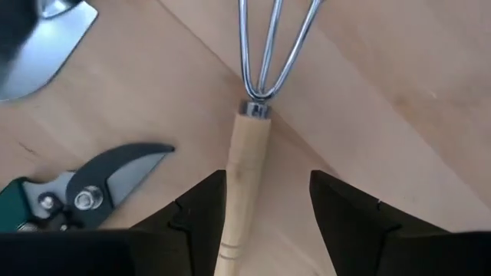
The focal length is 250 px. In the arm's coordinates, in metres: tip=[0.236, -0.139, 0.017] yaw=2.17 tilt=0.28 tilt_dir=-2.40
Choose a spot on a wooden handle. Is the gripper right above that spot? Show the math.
Wooden handle: pixel (245, 191)
Where the gripper would land: (268, 171)
Offset right in the picture ≈ -0.011 m
Offset up in the picture ≈ -0.006 m
Picture right, in the arm's axes = (cos(yaw), sin(yaw)) = (cos(2.17), sin(2.17)) = (-0.564, 0.826)
Picture up, in the arm's axes = (-sin(yaw), cos(yaw)) = (-0.826, -0.564)
Move = offset right * picture right + offset up * picture up = -0.011 * (-0.564, 0.826) + (-0.006) * (-0.826, -0.564) = (0.011, -0.006) m
Target = tip + move = (0.236, -0.139) + (0.011, -0.006) = (0.247, -0.145) m
Length of the move = sqrt(0.011^2 + (-0.006)^2) = 0.013 m
Lined up (within 0.02 m)? 0.013 < 0.02, so yes
